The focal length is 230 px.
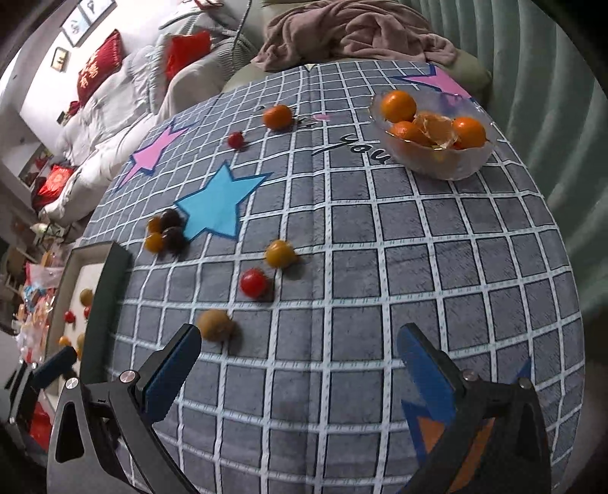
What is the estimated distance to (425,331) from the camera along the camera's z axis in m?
0.131

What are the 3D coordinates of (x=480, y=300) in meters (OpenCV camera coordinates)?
(0.129, 0.028, 0.126)

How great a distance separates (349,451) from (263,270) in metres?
0.148

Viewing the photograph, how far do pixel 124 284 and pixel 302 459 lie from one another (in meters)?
0.269

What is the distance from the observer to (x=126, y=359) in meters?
0.183

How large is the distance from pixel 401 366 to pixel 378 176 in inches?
6.34

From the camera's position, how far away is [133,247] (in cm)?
25.7

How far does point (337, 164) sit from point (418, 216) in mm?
95

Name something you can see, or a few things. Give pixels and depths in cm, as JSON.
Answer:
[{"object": "frosted translucent bowl", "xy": [448, 167], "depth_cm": 15.0}, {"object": "yellow-orange fruit", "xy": [280, 254], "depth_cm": 16.8}, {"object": "dull tan round fruit", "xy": [216, 324], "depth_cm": 15.3}, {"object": "blue star", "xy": [219, 203], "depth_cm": 23.8}, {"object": "shiny red tomato", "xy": [254, 283], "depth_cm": 16.5}]

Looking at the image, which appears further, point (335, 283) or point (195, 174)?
point (195, 174)

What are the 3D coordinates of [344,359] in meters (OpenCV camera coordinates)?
(0.030, 0.064, 0.139)

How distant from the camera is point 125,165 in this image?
0.427 m

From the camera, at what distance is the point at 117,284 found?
0.751 ft

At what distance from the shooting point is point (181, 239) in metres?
0.218

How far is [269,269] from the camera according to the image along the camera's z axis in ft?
0.603

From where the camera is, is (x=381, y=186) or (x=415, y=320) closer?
(x=415, y=320)

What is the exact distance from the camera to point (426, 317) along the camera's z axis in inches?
5.31

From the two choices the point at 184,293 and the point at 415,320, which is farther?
the point at 184,293
